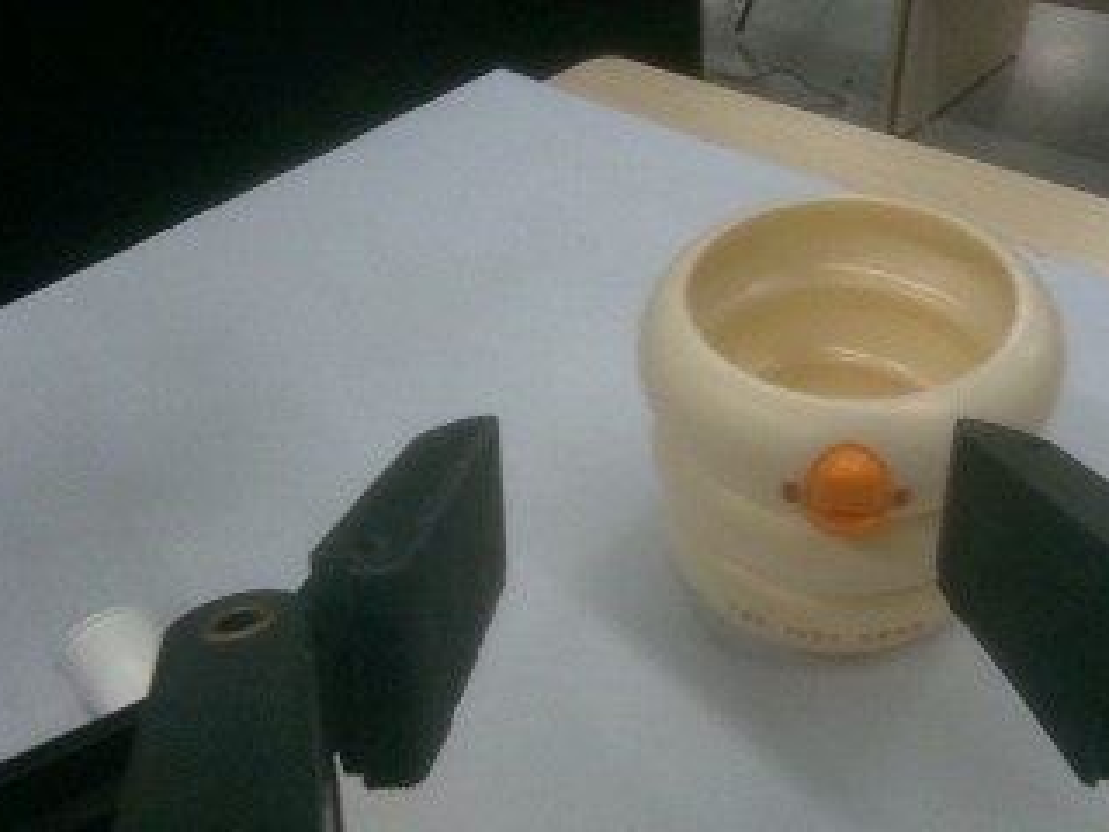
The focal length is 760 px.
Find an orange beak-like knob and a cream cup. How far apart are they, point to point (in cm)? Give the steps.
Orange beak-like knob: pixel (850, 494), depth ≈ 15.6 cm
Cream cup: pixel (850, 324), depth ≈ 23.2 cm
Gap in the image plane ≈ 4.9 cm
Depth gap = 23.2 - 15.6 = 7.6 cm
Total distance = √(gap in the image plane² + depth gap²) = √(4.9² + 7.6²) = 9.0 cm
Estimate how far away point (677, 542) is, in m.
0.236
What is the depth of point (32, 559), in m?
0.277
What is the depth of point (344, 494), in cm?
28.6
